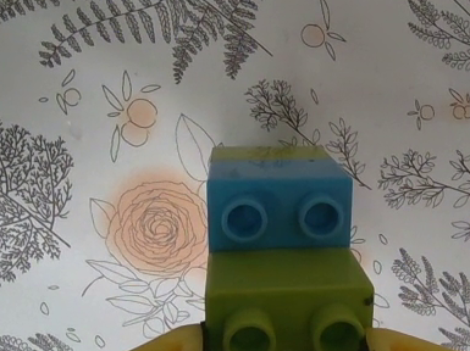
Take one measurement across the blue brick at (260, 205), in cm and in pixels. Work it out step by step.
Actual size ~ 3.1 cm
Opposite edges: (208, 206), (350, 204)
Size in the image = sqrt((350 - 208)**2 + (206 - 204)**2) = 142 px
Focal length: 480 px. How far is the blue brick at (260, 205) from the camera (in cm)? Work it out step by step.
Depth = focal length * actual size / size in the image = 480 * 3.1 / 142 = 10.5 cm
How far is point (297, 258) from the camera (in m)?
0.098
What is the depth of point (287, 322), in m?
0.087
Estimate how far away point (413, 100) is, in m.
0.179
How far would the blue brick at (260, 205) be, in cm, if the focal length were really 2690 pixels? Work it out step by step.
Depth = focal length * actual size / size in the image = 2690 * 3.1 / 142 = 58.7 cm
